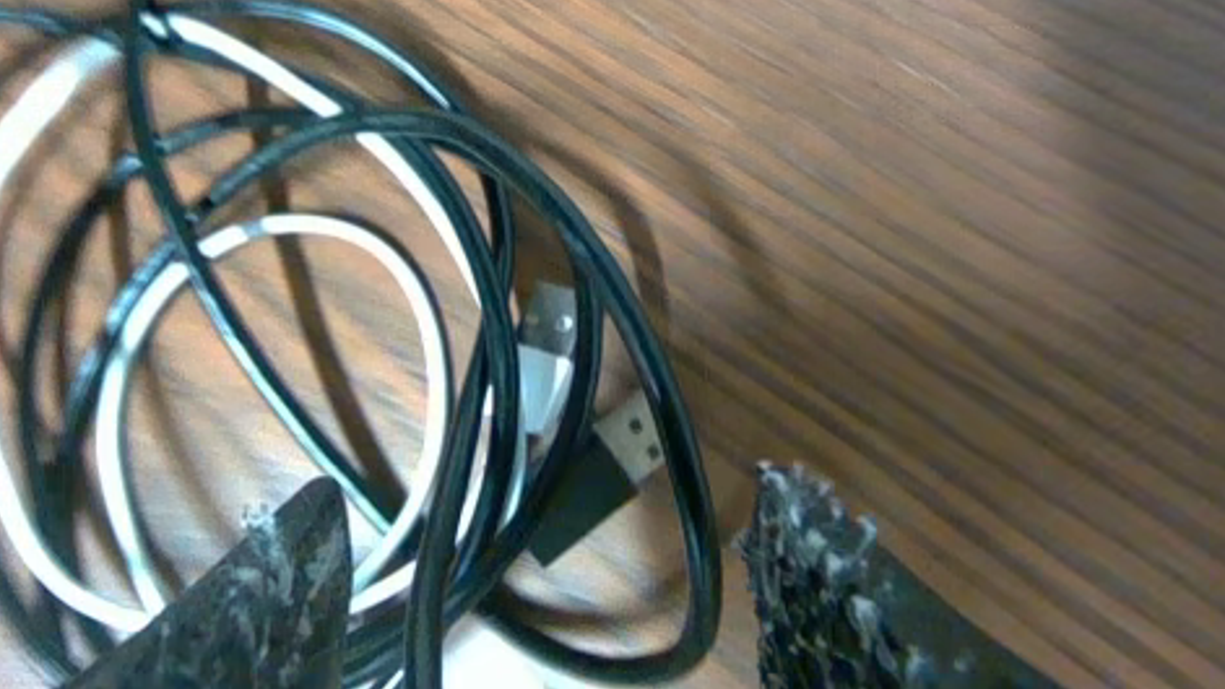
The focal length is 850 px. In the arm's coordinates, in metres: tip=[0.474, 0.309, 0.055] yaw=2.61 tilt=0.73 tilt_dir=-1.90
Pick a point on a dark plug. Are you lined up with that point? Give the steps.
Dark plug: at (609, 461)
Where the gripper would land if lowered vertically: (595, 550)
Offset right in the picture ~ 0.003 m
Offset up in the picture ~ 0.015 m
Picture right, in the arm's axes = (cos(yaw), sin(yaw)) = (cos(2.61), sin(2.61)) = (-0.862, 0.507)
Picture up, in the arm's axes = (-sin(yaw), cos(yaw)) = (-0.507, -0.862)
Move = offset right * picture right + offset up * picture up = 0.003 * (-0.862, 0.507) + 0.015 * (-0.507, -0.862) = (-0.010, -0.011) m
Target = tip + move = (0.474, 0.309) + (-0.010, -0.011) = (0.464, 0.298) m
Length of the move = sqrt((-0.010)**2 + (-0.011)**2) = 0.015 m
Lined up (within 0.02 m)? 0.015 < 0.02, so yes
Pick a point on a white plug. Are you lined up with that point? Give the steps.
White plug: at (544, 357)
Where the gripper would land if lowered vertically: (595, 550)
Offset right in the picture ~ -0.008 m
Offset up in the picture ~ 0.034 m
Picture right, in the arm's axes = (cos(yaw), sin(yaw)) = (cos(2.61), sin(2.61)) = (-0.862, 0.507)
Picture up, in the arm's axes = (-sin(yaw), cos(yaw)) = (-0.507, -0.862)
Move = offset right * picture right + offset up * picture up = -0.008 * (-0.862, 0.507) + 0.034 * (-0.507, -0.862) = (-0.010, -0.033) m
Target = tip + move = (0.474, 0.309) + (-0.010, -0.033) = (0.464, 0.276) m
Length of the move = sqrt((-0.010)**2 + (-0.033)**2) = 0.034 m
Lined up (within 0.02 m)? 0.034 >= 0.02, so no
